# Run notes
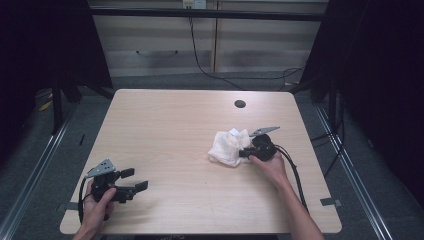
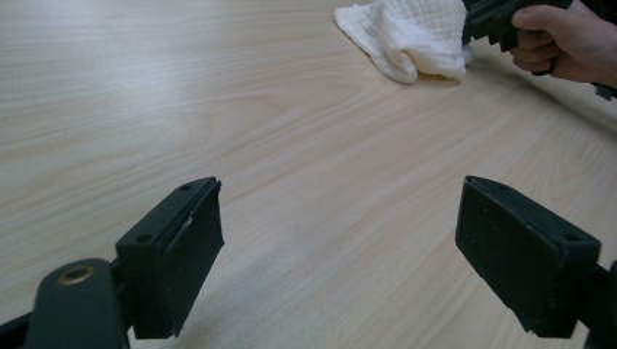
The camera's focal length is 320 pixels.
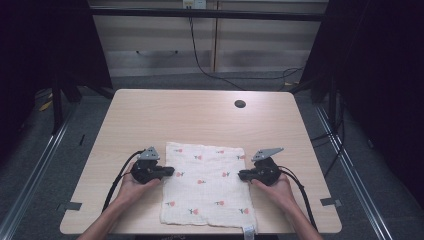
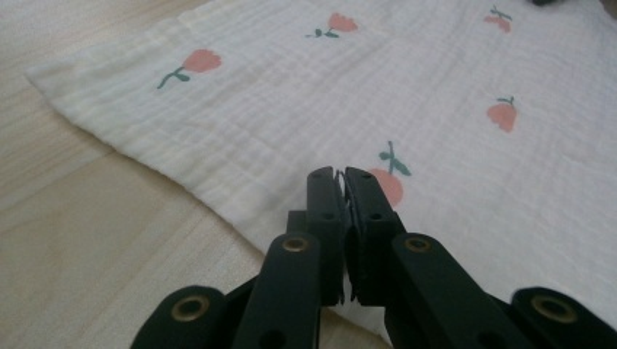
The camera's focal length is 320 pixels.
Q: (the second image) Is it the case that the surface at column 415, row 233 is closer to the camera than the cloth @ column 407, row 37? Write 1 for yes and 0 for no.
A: 1
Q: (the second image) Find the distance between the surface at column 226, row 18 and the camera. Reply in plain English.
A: The range from the camera to the surface at column 226, row 18 is 28.9 centimeters.
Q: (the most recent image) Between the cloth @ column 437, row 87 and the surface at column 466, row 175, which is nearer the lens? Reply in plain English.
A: Of the surface at column 466, row 175 and the cloth @ column 437, row 87, the one in front from the camera's view is the surface at column 466, row 175.
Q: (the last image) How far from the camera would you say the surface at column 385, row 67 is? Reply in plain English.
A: From the lens, the surface at column 385, row 67 is about 15.9 centimeters away.
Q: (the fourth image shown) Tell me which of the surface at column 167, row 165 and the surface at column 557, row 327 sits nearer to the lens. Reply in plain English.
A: Weighing the surface at column 167, row 165 against the surface at column 557, row 327 for camera distance, the nearer is the surface at column 557, row 327.
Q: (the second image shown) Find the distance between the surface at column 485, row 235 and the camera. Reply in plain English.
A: The camera sees the surface at column 485, row 235 at a depth of 8.5 centimeters.
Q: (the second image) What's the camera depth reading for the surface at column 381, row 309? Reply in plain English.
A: The camera sees the surface at column 381, row 309 at a depth of 15.1 centimeters.
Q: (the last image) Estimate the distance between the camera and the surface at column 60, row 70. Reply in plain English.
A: From the lens, the surface at column 60, row 70 is about 13.0 centimeters away.
